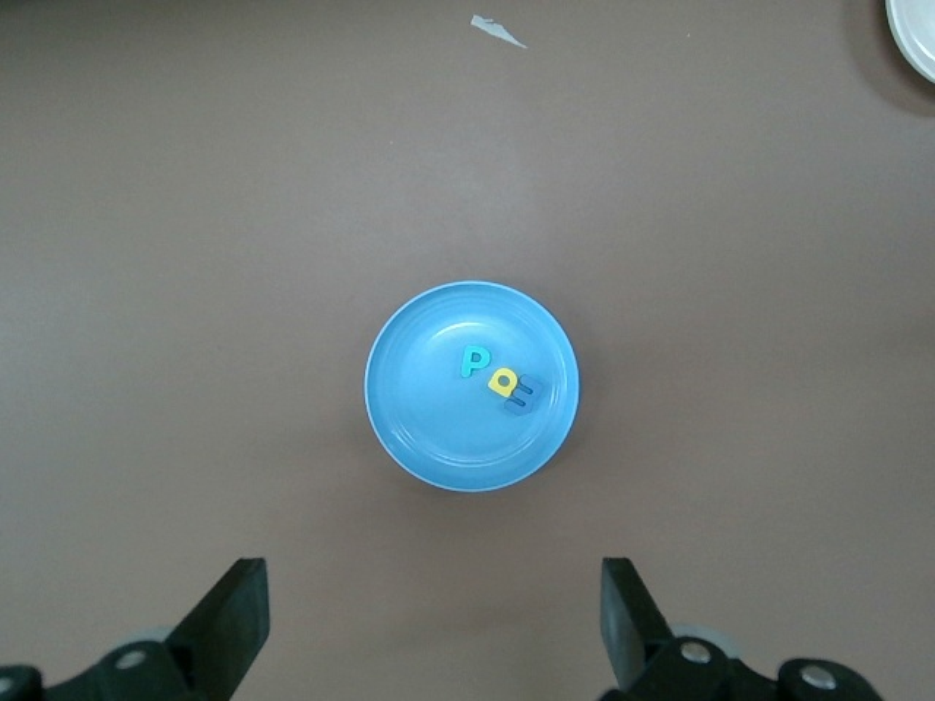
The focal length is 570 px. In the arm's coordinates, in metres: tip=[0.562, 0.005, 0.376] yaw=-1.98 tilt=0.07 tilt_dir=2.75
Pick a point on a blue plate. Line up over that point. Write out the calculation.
Blue plate: at (472, 368)
Spot straight below the gripper: (460, 360)
Gap right in the picture ≈ 0.011 m
Gap up in the picture ≈ -0.008 m
Picture right, in the arm's axes = (cos(yaw), sin(yaw)) = (cos(-1.98), sin(-1.98)) = (-0.398, -0.917)
Picture up, in the arm's axes = (-sin(yaw), cos(yaw)) = (0.917, -0.398)
Move = gap right × picture right + gap up × picture up = 0.011 × (-0.398, -0.917) + (-0.008) × (0.917, -0.398) = (-0.012, -0.007) m
Target = tip + move = (0.562, 0.005) + (-0.012, -0.007) = (0.550, -0.002) m
Distance to move = √((-0.012)² + (-0.007)²) = 0.014 m
Lined up to begin with (within 0.02 m)? 0.014 < 0.02, so yes
